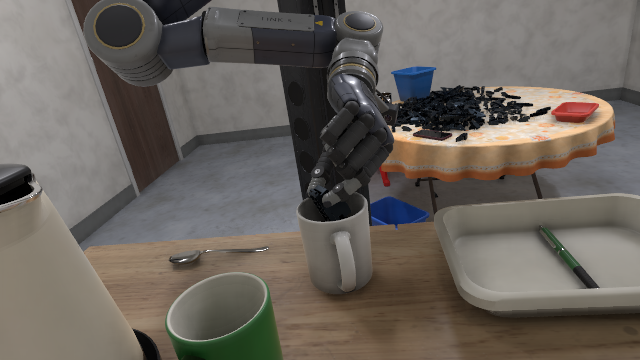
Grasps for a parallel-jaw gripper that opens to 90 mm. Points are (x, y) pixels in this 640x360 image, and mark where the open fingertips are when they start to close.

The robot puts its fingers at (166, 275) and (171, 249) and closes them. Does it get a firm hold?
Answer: No

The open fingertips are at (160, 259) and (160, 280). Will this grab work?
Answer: No

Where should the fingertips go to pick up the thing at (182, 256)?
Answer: [[187, 248], [189, 272]]

